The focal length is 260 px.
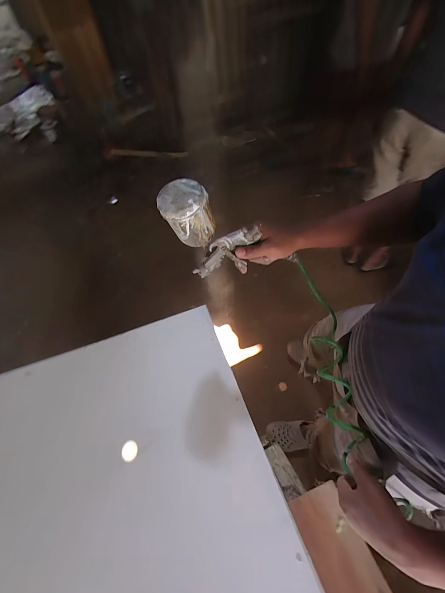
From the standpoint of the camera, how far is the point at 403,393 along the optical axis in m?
0.318

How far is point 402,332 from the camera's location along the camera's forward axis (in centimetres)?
33.1

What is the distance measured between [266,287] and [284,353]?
0.386 meters

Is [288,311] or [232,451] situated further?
[288,311]

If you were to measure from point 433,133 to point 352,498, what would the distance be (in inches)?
48.94

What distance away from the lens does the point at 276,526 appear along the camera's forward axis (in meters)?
0.494

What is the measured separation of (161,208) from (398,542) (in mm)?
571

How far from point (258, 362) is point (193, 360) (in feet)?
2.780

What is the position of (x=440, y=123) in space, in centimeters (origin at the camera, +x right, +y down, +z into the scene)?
(82.1, -65.4, 98.3)

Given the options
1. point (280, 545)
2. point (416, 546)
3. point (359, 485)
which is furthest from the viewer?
point (280, 545)

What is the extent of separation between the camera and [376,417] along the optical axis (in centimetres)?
38.3

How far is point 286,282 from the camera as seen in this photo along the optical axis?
1.499 metres

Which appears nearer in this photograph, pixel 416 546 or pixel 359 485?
pixel 416 546

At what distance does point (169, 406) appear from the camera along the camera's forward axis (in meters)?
0.605

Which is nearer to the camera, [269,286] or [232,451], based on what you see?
[232,451]

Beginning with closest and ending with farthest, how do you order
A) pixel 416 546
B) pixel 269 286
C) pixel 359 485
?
pixel 416 546 → pixel 359 485 → pixel 269 286

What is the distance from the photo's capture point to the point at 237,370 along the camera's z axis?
1.410m

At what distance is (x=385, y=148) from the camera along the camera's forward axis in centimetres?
112.3

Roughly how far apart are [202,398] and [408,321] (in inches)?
17.74

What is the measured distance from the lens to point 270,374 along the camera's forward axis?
1.393 m

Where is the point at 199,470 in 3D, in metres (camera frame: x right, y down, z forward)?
(-0.048, 0.364, 0.545)

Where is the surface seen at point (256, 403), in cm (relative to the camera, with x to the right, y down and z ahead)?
(16.8, 52.8, 129.2)

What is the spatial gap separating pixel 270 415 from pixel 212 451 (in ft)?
2.536
